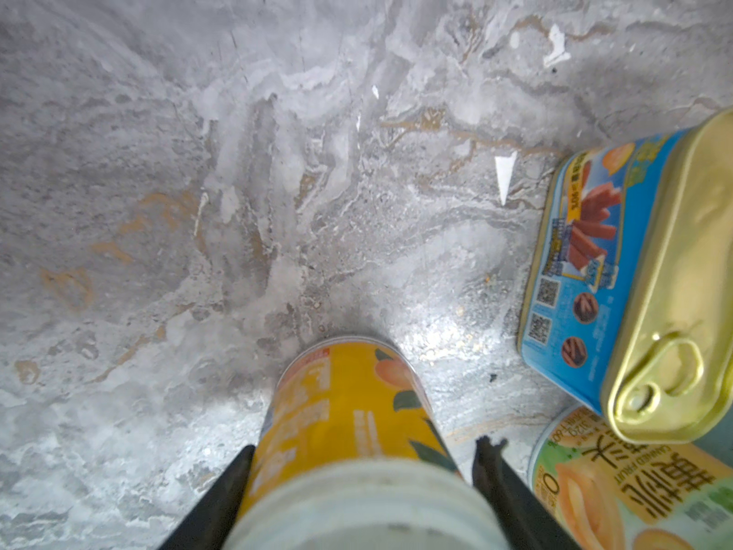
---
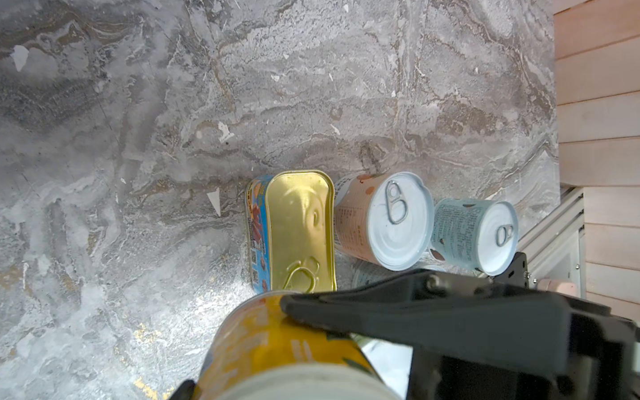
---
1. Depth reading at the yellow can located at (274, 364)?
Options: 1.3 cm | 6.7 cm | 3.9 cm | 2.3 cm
6.7 cm
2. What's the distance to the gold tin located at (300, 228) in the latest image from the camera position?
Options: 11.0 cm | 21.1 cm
21.1 cm
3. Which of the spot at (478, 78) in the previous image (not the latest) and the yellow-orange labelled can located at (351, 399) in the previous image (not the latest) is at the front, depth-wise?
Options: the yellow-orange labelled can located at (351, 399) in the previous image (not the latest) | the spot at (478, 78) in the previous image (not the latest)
the yellow-orange labelled can located at (351, 399) in the previous image (not the latest)
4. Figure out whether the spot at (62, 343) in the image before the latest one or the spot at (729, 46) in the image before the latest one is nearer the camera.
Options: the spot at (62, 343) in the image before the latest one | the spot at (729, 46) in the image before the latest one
the spot at (62, 343) in the image before the latest one
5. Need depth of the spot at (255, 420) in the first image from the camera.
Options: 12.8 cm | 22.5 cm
12.8 cm
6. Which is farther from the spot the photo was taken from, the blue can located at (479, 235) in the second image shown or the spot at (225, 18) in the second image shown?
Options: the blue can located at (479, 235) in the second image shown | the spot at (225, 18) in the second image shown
the blue can located at (479, 235) in the second image shown
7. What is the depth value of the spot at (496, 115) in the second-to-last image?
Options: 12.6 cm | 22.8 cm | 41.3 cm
12.6 cm
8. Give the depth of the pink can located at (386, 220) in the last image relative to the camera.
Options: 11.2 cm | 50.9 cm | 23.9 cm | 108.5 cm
23.9 cm
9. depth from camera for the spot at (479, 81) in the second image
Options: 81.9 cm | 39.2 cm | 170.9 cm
39.2 cm
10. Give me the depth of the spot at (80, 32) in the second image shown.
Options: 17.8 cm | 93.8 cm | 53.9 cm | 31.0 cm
17.8 cm
